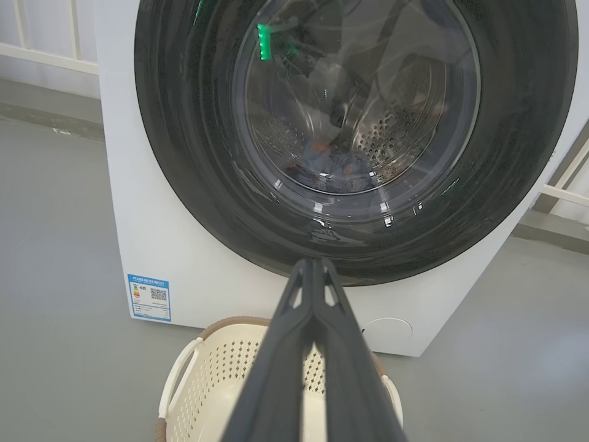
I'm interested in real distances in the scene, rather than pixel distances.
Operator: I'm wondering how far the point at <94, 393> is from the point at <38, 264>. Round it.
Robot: Roughly 32 centimetres
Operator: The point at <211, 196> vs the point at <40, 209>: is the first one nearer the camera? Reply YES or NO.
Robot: YES
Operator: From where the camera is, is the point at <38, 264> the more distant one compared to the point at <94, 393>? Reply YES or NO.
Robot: YES
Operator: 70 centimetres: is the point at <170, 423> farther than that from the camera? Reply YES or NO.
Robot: NO
